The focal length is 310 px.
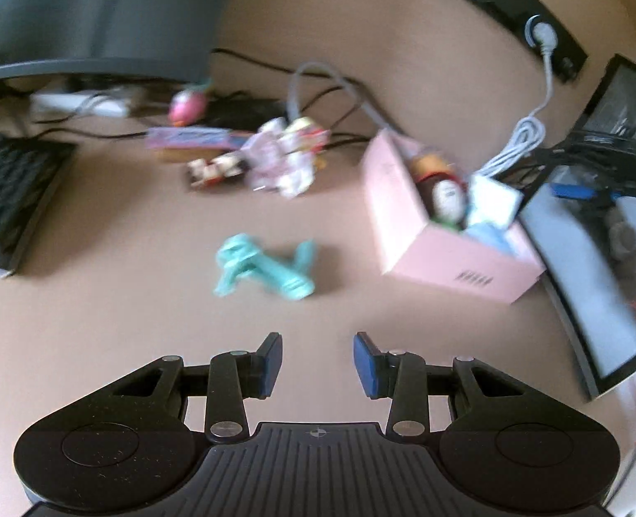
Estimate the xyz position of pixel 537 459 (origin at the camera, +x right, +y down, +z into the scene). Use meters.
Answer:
(0.045, 0.040, 0.041)

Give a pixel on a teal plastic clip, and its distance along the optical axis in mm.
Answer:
(266, 268), 222 mm

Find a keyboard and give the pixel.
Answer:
(10, 197)

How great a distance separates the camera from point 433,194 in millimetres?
324

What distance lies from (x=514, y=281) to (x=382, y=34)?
358 millimetres

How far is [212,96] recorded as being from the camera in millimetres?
351

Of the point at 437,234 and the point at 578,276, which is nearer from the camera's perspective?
the point at 437,234

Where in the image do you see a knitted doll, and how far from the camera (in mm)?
(447,197), 322 mm

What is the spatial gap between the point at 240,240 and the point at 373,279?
12.8 cm

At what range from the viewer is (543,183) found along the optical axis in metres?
0.42

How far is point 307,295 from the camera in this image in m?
0.24

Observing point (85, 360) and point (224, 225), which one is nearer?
point (85, 360)

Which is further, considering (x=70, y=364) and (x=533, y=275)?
(x=533, y=275)

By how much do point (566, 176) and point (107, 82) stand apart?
29.83 inches

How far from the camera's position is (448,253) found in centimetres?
26.9

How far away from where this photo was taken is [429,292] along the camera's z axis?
297 millimetres

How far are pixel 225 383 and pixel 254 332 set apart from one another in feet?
0.42

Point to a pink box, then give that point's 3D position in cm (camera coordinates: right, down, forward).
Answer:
(448, 256), at (12.1, -0.3, 27.2)

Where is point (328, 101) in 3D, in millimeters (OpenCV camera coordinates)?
(15, -226, 405)

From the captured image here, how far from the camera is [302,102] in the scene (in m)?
0.40

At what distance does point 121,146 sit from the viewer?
27.8cm
